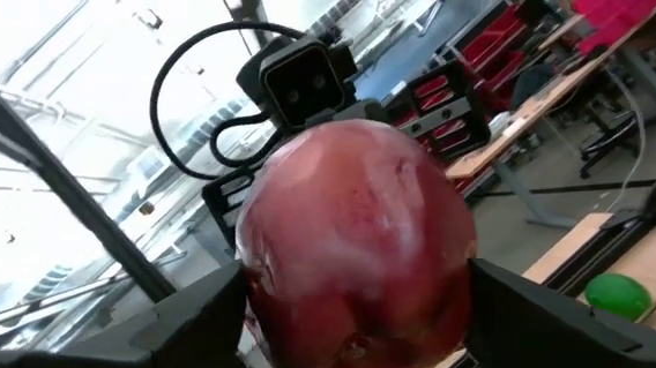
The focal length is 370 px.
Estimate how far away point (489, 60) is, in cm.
445.6
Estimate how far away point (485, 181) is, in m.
4.428
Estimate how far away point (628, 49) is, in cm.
265.6
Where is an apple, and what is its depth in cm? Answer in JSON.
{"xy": [351, 254], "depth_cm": 8.3}
